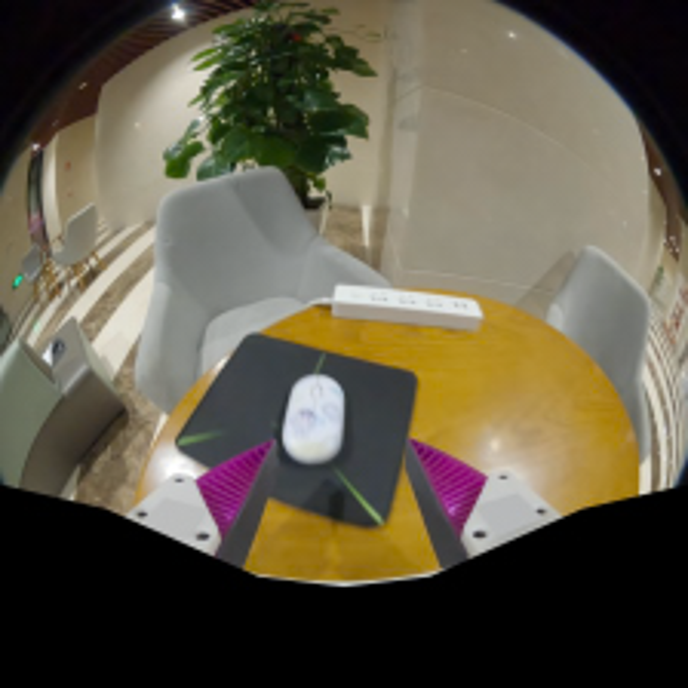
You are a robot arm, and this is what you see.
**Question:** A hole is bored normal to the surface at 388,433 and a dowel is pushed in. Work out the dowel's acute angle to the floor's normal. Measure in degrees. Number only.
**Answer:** 1

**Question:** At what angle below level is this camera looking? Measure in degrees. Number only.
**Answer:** 47

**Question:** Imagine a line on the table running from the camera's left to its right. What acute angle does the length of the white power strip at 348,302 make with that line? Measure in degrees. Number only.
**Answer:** 6

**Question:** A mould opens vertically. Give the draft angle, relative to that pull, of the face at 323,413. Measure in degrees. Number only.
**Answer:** 84

